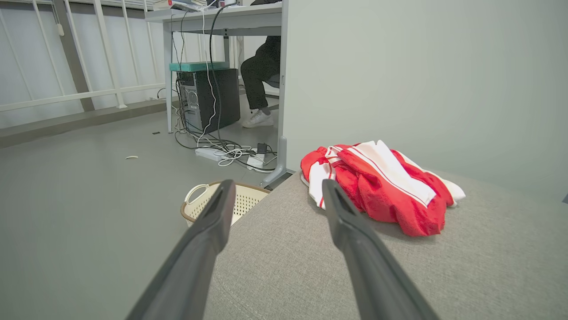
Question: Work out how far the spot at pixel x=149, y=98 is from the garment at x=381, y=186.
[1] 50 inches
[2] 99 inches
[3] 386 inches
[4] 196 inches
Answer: 2

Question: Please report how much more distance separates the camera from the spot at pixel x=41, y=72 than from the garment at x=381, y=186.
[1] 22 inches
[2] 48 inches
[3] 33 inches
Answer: 2

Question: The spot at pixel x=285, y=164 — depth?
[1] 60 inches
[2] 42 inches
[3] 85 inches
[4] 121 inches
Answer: 2

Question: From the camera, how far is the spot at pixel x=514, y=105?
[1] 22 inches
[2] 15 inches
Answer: 1

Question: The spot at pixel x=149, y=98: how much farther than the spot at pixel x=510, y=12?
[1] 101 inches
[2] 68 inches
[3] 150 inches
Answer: 2

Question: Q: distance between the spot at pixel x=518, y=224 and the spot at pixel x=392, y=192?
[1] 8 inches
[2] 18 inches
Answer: 1

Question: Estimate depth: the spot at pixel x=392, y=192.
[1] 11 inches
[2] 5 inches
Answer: 1

